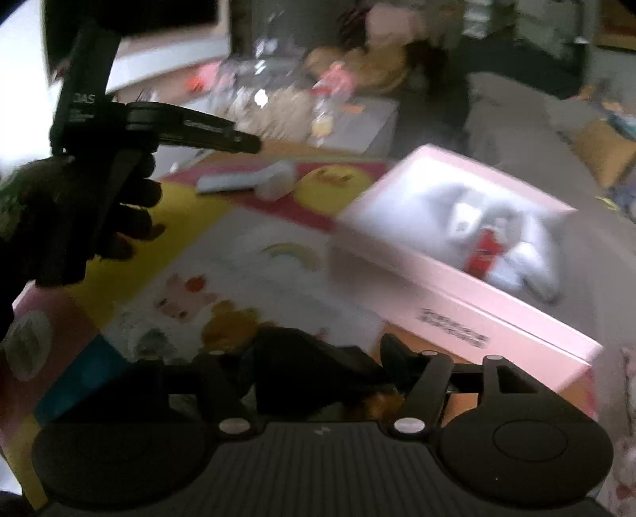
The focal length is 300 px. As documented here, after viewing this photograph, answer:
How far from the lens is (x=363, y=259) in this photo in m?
0.193

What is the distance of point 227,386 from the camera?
0.241 feet

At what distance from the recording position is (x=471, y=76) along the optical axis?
1489mm

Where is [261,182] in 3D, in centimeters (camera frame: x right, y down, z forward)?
(-6.6, -9.3, 30.8)

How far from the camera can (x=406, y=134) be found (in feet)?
6.217

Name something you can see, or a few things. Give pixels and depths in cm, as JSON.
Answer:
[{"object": "white box", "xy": [276, 183], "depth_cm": 31.4}, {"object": "grey remote", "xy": [226, 182], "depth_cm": 33.8}, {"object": "mat", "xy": [246, 254], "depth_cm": 26.3}, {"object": "pink box", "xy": [457, 286], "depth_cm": 16.3}]

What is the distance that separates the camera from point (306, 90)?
0.656 meters

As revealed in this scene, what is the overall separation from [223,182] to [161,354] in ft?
0.745

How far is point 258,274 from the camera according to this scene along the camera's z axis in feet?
0.810

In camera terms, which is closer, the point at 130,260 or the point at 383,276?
the point at 383,276

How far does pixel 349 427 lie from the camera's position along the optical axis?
0.055 meters

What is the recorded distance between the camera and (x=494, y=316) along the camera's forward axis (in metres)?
0.157

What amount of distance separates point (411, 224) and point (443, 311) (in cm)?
14.3

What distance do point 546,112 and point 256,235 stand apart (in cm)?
200.4

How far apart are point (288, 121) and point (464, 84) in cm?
169.7

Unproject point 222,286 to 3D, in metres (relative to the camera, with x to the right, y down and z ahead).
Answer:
(-0.083, 0.015, 0.236)

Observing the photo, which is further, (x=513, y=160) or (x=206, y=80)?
(x=206, y=80)

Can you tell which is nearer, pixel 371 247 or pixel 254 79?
pixel 371 247
